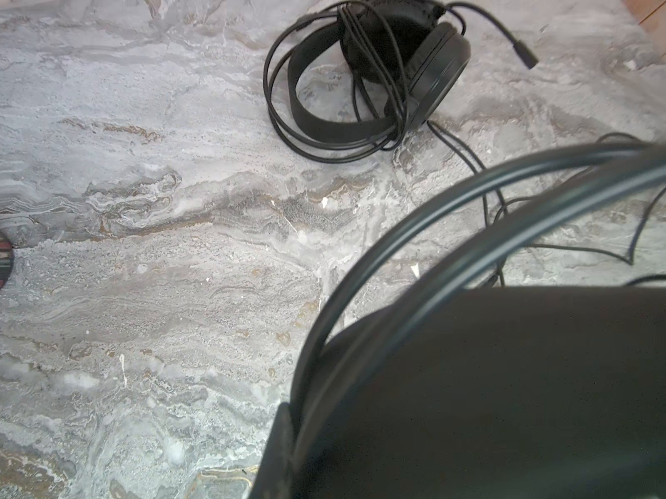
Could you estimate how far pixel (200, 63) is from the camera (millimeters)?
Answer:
It's 357 mm away.
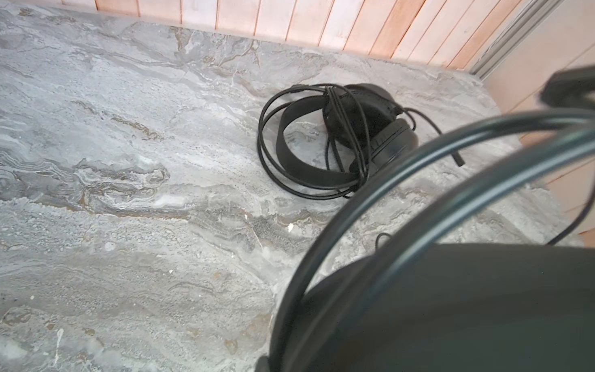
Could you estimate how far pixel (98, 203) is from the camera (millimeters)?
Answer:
It's 299 mm away.
